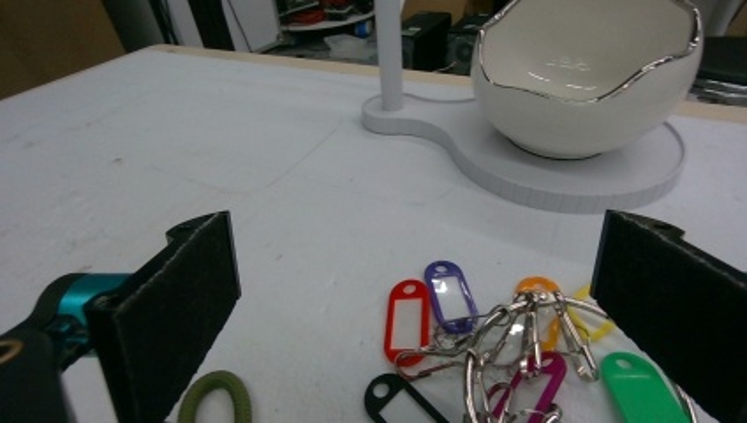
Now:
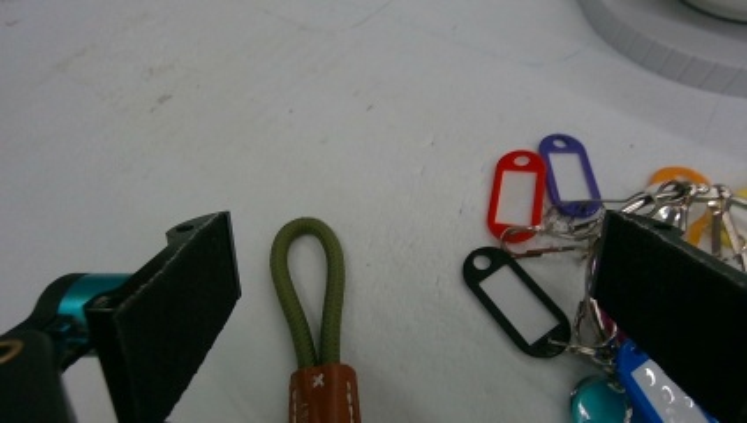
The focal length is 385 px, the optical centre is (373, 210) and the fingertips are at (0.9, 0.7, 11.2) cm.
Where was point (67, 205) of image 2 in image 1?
out of view
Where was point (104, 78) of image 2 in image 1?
[24, 255]
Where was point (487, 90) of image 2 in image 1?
[379, 230]
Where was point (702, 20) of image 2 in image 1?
[534, 159]
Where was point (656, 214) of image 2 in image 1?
[514, 322]
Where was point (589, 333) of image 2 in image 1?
out of view
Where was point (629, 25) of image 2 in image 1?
[482, 167]
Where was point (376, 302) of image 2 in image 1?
out of view
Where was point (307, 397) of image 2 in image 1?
out of view
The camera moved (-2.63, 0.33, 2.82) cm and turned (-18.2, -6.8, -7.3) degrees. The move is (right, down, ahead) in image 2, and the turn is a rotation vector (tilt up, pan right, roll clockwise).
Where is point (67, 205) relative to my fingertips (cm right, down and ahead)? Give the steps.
Same point in image 1: out of view, so can't triangulate
Estimated depth ≈ 19.4 cm
Right of the camera ≈ -15.6 cm
Down from the camera ≈ -0.3 cm
From the fingertips = (right, down, depth) - fingertips = (-15.6, -0.3, 19.4) - (0.9, 0.7, 11.2) = (-16.5, -1.0, 8.2) cm
If I closed now, would that point be between the fingertips? no
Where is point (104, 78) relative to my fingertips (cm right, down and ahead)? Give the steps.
Same point in image 1: (24, 255)
Lens distortion: small, but there's too little parallax to triangulate reliably
Estimated depth ≈ 24.9 cm
Right of the camera ≈ -17.6 cm
Down from the camera ≈ -8.7 cm
From the fingertips = (right, down, depth) - fingertips = (-17.6, -8.7, 24.9) - (0.9, 0.7, 11.2) = (-18.5, -9.4, 13.7) cm
If I closed now, would that point be between the fingertips? no
